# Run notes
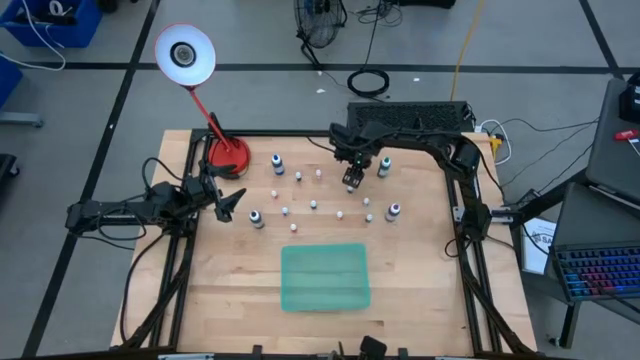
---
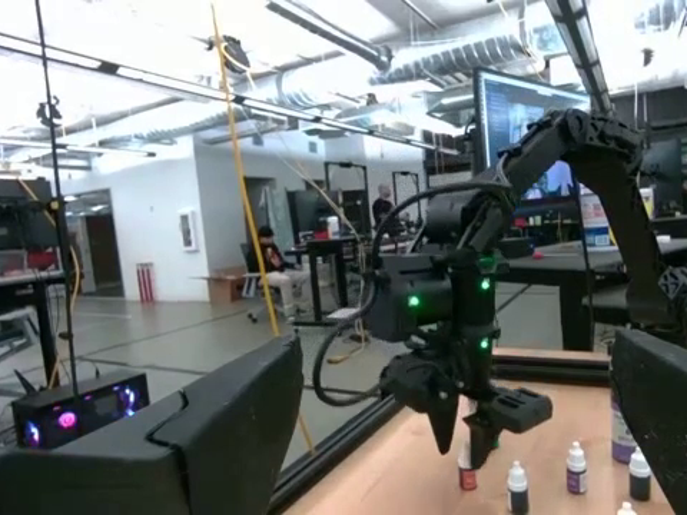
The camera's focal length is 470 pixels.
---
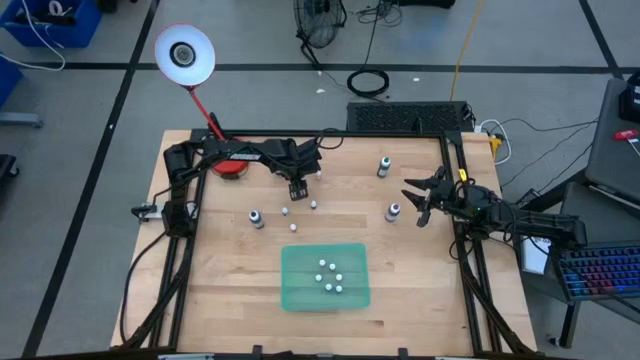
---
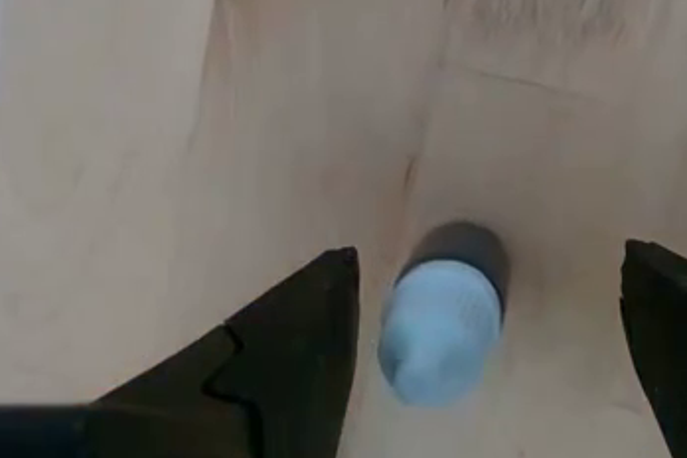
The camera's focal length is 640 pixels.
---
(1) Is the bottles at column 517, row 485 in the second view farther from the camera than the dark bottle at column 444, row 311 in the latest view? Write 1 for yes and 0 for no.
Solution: 1
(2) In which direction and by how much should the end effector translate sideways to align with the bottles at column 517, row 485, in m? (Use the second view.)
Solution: 0.088 m right
